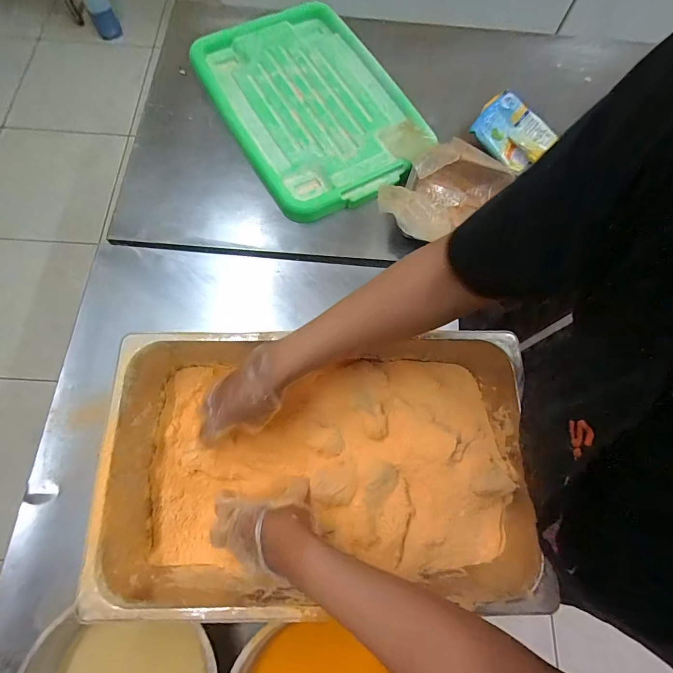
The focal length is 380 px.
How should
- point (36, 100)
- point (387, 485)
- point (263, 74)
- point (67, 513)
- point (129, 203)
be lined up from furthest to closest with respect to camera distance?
point (36, 100) > point (263, 74) > point (129, 203) > point (67, 513) > point (387, 485)

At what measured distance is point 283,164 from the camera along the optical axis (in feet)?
2.410

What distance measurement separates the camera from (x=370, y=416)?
1.736 ft

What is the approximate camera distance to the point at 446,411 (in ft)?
1.783

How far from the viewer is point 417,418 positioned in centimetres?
52.8

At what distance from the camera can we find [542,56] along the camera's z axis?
858mm

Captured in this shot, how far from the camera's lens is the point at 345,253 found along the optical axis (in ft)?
2.299

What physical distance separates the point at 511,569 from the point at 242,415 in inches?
14.66

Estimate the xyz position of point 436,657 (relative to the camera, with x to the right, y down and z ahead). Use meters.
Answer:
(0.080, 0.259, 0.304)

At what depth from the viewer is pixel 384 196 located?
0.660 metres

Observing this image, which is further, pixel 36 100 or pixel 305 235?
pixel 36 100

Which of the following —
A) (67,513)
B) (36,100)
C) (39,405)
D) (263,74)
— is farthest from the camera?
(36,100)

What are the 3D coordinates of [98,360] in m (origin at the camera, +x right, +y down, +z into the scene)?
(-0.399, 0.041, 0.631)

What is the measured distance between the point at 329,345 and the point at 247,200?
17.15 inches

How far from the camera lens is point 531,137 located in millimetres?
782

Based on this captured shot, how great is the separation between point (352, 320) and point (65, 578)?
557mm

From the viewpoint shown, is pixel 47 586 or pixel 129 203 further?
pixel 129 203

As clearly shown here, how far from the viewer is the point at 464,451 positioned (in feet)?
1.657

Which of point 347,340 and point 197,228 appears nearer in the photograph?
point 347,340

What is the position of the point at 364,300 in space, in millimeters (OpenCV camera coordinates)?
(30, -39, 407)

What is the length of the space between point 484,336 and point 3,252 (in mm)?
1819

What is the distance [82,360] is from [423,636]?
2.029ft

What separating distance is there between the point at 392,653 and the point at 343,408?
10.96 inches
